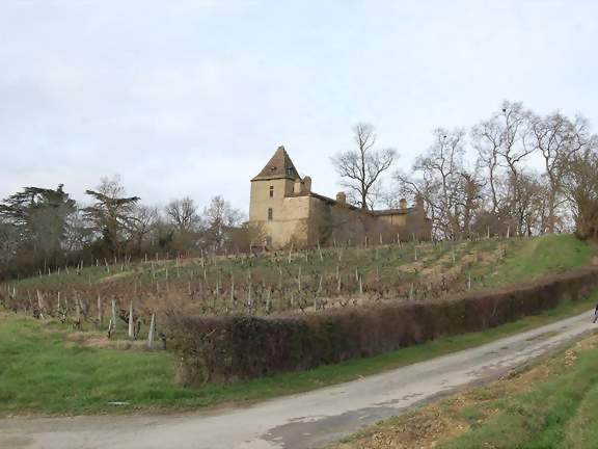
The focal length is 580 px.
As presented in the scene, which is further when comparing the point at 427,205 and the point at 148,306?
the point at 427,205

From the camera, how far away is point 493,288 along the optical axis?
2664cm

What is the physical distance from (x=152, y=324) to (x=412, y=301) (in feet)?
29.1

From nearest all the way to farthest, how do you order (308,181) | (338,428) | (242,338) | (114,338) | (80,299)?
1. (338,428)
2. (242,338)
3. (114,338)
4. (80,299)
5. (308,181)

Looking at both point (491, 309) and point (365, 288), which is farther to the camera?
point (365, 288)

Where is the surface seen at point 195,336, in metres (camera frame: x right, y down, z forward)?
(-2.39, 2.58, 13.46)

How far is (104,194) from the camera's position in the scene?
72.4 metres

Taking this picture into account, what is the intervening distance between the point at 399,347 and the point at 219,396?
25.7 ft

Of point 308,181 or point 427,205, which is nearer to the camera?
point 427,205

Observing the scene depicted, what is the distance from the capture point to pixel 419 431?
29.5 ft

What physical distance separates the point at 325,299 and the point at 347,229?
122ft

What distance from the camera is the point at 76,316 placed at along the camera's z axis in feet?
80.0

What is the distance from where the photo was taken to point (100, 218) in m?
70.4

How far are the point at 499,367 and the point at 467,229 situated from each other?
132ft

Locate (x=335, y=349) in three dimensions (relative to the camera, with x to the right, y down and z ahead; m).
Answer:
(1.05, 3.55, 16.48)

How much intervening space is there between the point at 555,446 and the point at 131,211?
71166 millimetres

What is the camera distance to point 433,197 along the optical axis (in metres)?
56.8

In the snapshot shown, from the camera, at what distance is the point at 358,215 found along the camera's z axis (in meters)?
62.5

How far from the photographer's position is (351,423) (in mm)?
10453

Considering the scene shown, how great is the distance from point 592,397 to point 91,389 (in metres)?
10.1

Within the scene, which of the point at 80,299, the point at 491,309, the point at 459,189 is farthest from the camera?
the point at 459,189

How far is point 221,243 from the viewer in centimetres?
7528

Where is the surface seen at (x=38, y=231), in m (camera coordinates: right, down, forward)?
(-28.91, 0.75, 64.89)
